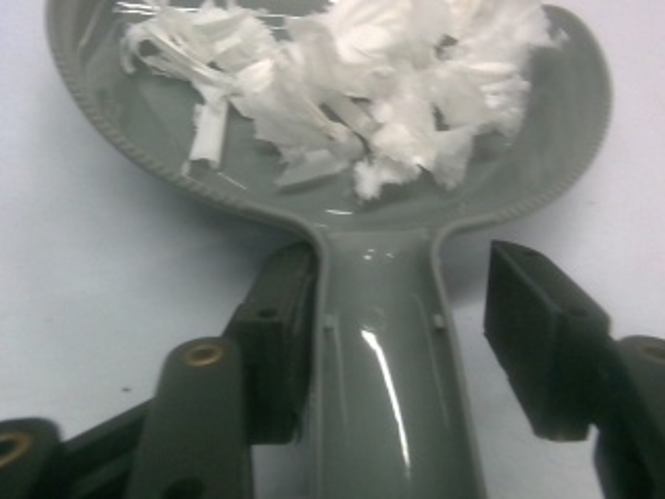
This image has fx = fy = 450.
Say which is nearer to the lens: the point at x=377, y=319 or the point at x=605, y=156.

The point at x=377, y=319.

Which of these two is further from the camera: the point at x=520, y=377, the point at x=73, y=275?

The point at x=73, y=275.

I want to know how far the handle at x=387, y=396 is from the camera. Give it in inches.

2.9 inches.

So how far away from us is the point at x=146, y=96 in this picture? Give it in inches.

5.6 inches.

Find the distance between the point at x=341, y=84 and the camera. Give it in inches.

5.0 inches.

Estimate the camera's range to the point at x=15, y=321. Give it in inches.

4.8 inches.

